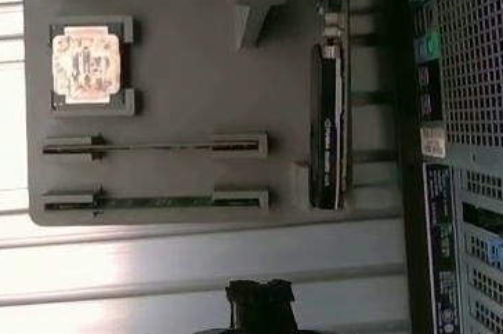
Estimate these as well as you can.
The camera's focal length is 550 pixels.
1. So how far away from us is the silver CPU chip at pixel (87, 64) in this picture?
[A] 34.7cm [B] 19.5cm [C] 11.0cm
A
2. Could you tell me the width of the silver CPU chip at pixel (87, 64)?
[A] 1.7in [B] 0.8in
A
